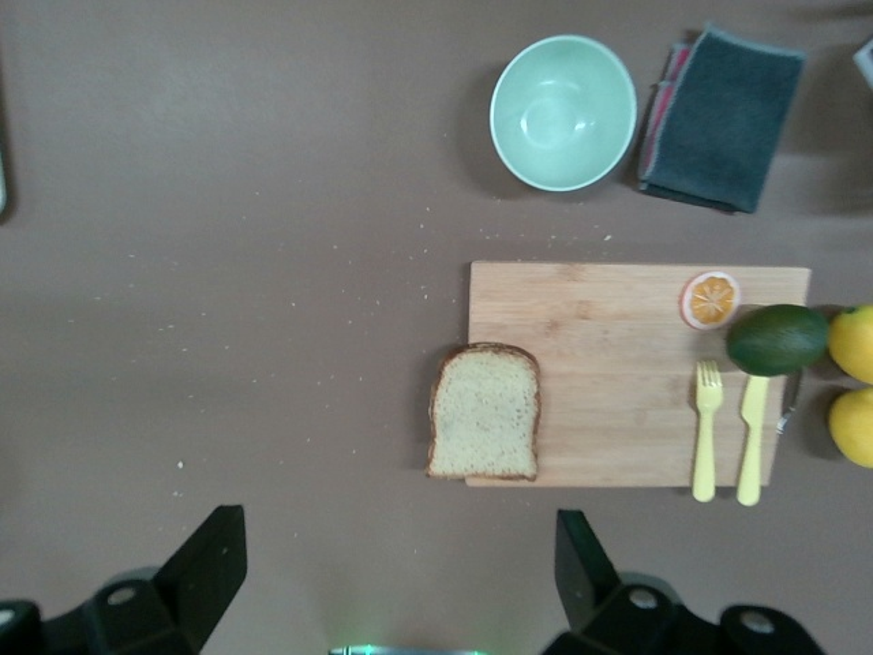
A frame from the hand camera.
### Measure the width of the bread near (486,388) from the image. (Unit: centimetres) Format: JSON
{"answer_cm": 10.8}

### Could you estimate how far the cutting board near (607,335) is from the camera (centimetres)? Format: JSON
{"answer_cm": 52.0}

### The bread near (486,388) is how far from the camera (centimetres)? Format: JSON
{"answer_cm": 51.5}

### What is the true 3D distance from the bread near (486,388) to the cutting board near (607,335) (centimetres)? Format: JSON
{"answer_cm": 13.1}

